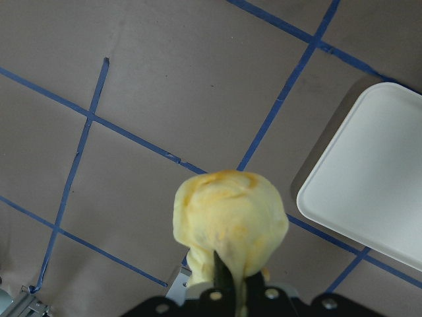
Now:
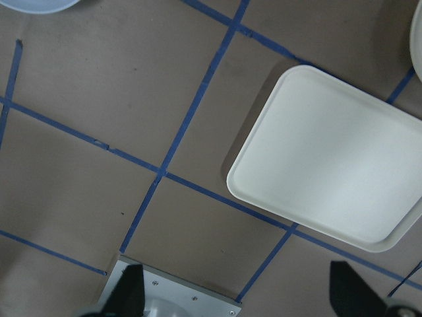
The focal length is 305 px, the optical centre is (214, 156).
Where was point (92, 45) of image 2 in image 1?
[173, 62]
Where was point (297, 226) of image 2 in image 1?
[368, 251]
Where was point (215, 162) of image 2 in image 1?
[286, 179]
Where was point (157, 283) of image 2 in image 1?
hidden
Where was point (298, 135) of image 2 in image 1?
[377, 154]
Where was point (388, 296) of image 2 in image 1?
out of view
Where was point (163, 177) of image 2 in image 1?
hidden
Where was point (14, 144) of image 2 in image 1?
[93, 154]
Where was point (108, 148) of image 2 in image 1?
[180, 162]
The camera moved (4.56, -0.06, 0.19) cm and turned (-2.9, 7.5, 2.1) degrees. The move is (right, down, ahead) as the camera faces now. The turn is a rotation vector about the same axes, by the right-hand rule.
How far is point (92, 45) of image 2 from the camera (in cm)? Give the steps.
In image 1: (173, 62)
Lens distortion: small
Corrected for the turn = (173, 62) rotated by (2.9, -7.5, -2.1) degrees = (126, 44)
Disparity in x = 126 - 92 = 34 px
Pixels from centre = 126 - 214 = -88 px
Depth = (focal length × move right - pixels from centre × move ahead) / disparity = (305 × 4.56 - (-88) × 0.19) / 34 = (1390.8 - (-16.72)) / 34 = 1407.52 / 34 = 41.4 cm
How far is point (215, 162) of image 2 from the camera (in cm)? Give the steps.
In image 1: (286, 179)
Lens distortion: small
Corrected for the turn = (286, 179) rotated by (2.9, -7.5, -2.1) degrees = (245, 161)
Disparity in x = 245 - 215 = 30 px
Pixels from centre = 245 - 214 = 31 px
Depth = (focal length × move right - pixels from centre × move ahead) / disparity = (305 × 4.56 - 31 × 0.19) / 30 = (1390.8 - 5.89) / 30 = 1384.91 / 30 = 46.2 cm
